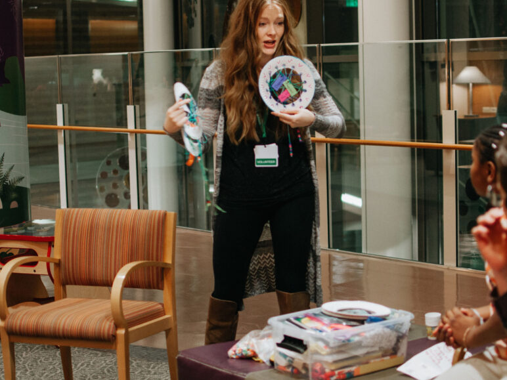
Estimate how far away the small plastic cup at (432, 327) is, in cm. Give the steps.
Endpoints: (432, 312), (432, 339)
True span ≈ 9.9 cm
Apparent span = 339 − 312 = 27 px
Focal length ≈ 820 px
Depth = focal length × true span ÷ apparent span = 820 × 9.9 ÷ 27 = 300.7 cm
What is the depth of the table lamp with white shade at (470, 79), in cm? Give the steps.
Endpoints: (488, 78), (468, 114)
True span ≈ 28.7 cm
Apparent span = √((488 − 468)² + (114 − 78)²) = 41 px
Depth = focal length × true span ÷ apparent span = 820 × 28.7 ÷ 41 = 574.0 cm
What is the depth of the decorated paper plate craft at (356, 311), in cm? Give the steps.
Endpoints: (321, 310), (392, 310)
True span ≈ 24.2 cm
Apparent span = 392 − 321 = 71 px
Depth = focal length × true span ÷ apparent span = 820 × 24.2 ÷ 71 = 279.5 cm
